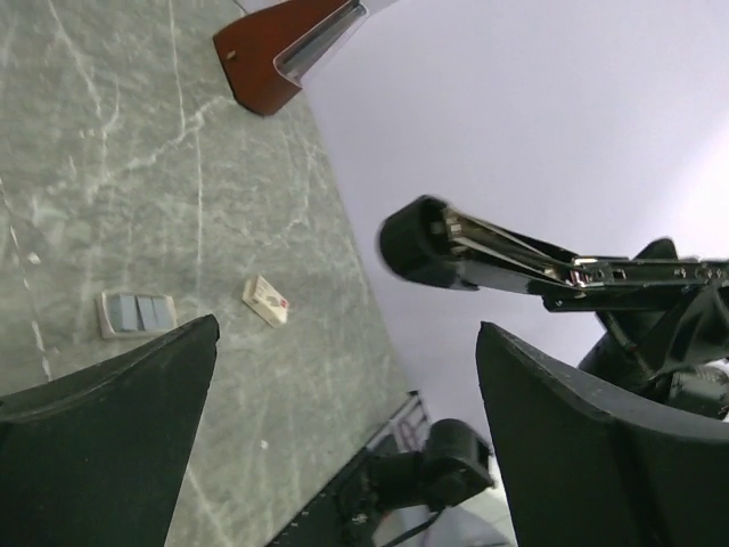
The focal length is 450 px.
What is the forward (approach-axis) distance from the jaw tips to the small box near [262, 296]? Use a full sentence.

Projected onto the approach axis, the distance from the fingertips to the small box near [262, 296] comes to 199 mm.

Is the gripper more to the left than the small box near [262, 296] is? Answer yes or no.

no

